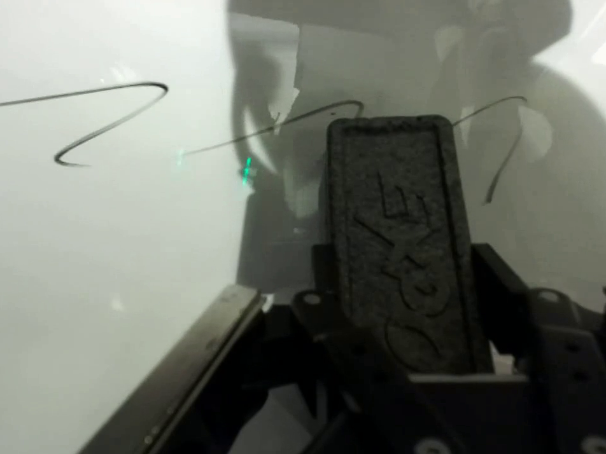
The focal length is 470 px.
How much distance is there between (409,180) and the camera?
0.546 feet

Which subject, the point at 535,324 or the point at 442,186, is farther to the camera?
the point at 442,186

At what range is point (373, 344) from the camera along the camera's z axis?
97 millimetres

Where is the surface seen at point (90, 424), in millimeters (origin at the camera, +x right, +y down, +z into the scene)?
(-74, 69, 167)

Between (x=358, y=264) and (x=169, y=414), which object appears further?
(x=358, y=264)

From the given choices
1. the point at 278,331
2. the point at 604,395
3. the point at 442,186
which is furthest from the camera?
the point at 442,186

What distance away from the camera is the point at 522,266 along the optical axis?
201 millimetres

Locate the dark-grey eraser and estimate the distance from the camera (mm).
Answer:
(389, 157), 171 mm

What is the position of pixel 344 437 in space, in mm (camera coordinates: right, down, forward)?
(7, 37, 82)

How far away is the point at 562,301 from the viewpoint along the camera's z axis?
0.395 ft

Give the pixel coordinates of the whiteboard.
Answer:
[43, 265]

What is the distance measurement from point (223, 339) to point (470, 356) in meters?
0.078

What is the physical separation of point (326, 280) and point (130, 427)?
0.068 m

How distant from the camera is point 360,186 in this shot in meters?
0.165

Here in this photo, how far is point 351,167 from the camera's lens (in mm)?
169

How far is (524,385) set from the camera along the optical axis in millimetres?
94

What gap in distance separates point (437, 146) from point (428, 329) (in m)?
0.070

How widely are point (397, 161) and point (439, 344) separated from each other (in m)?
0.067

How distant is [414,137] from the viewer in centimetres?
17.4
